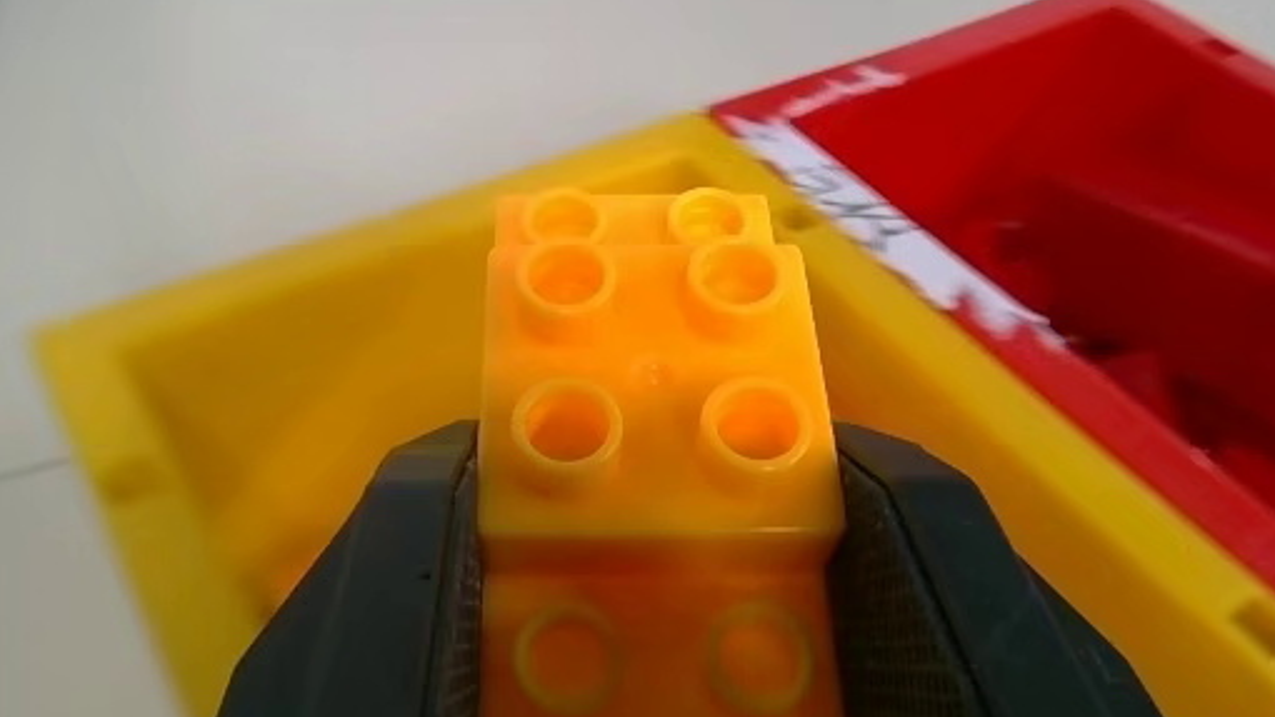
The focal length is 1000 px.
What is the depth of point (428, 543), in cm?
7.4
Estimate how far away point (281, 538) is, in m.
0.174
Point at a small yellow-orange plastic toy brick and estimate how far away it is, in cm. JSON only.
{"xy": [663, 453], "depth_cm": 9.0}
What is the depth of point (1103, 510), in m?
0.128
